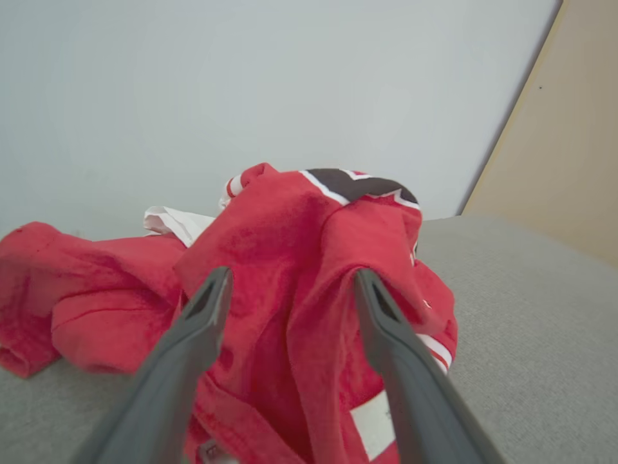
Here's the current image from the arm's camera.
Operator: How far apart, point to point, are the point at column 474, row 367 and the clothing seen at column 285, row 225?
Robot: About 19.7 centimetres.
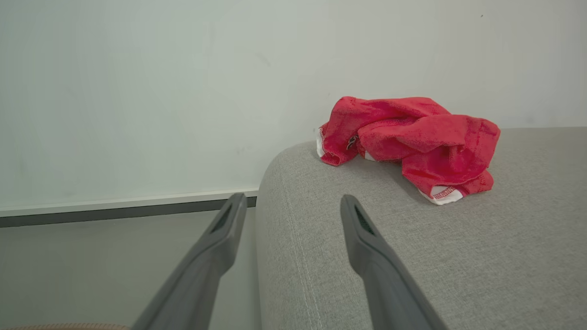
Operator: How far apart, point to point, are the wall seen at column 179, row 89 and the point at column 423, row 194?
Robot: About 55.2 centimetres.
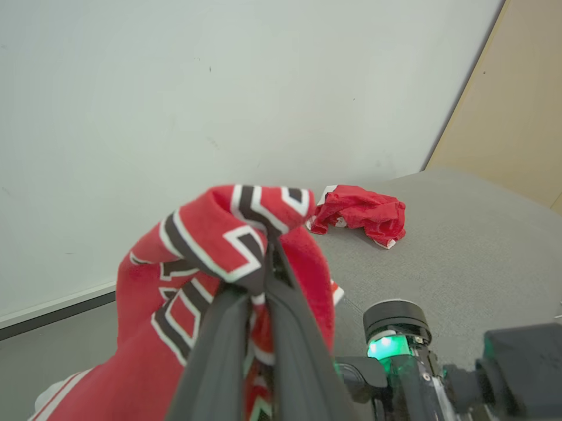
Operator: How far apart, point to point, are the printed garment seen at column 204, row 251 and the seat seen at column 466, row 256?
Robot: About 67.5 centimetres.
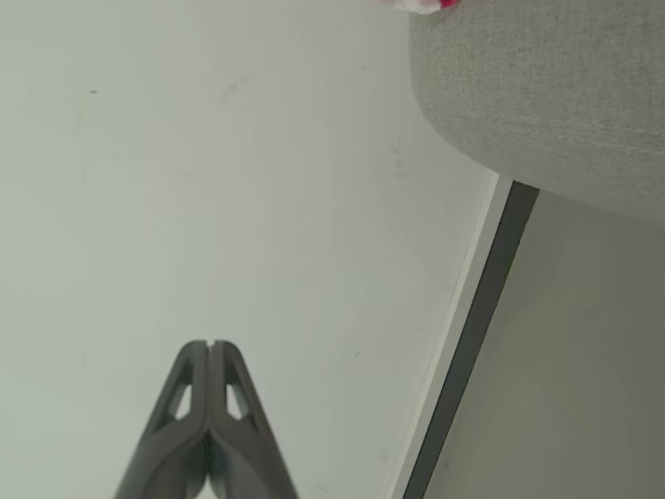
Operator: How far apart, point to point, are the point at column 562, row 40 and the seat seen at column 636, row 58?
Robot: About 4.0 centimetres.
